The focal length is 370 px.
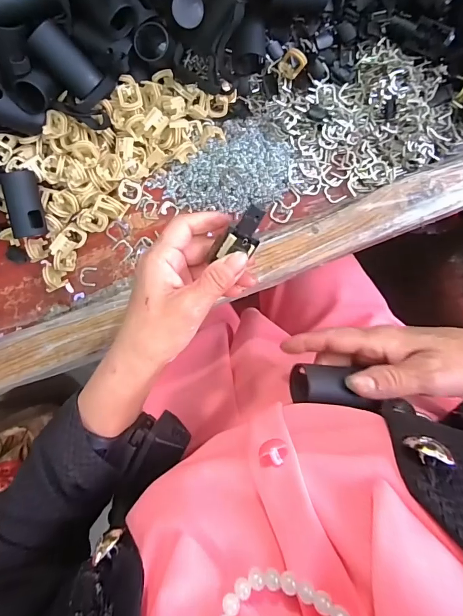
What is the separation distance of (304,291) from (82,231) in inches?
10.59

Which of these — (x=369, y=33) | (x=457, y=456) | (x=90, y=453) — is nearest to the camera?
(x=457, y=456)

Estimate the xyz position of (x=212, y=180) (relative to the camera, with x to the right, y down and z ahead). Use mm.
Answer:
(-20, -126, 340)

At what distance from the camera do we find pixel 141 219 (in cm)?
35.8

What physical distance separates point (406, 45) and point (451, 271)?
0.265 m

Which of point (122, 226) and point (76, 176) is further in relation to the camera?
point (122, 226)

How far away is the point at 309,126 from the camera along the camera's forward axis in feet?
1.112

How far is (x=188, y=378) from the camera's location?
395 mm

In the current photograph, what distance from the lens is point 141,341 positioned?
0.240 metres

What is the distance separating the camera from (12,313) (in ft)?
1.202

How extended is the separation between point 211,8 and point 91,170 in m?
0.182

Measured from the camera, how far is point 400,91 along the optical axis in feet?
1.084

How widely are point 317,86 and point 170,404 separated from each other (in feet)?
1.105

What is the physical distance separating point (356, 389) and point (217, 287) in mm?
118

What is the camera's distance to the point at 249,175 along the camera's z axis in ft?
1.107

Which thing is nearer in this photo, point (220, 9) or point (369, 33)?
point (220, 9)

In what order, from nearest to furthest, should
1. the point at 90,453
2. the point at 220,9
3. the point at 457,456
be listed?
the point at 457,456 < the point at 90,453 < the point at 220,9

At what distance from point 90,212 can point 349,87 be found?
27.6 centimetres

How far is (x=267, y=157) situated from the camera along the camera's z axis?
338 mm

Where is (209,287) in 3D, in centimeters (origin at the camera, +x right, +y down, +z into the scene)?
(-1.6, -1.6, 23.9)

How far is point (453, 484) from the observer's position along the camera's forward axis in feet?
0.635

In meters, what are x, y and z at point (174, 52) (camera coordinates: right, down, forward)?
(-0.052, -0.236, 0.296)

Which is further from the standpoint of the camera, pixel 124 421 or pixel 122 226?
pixel 122 226
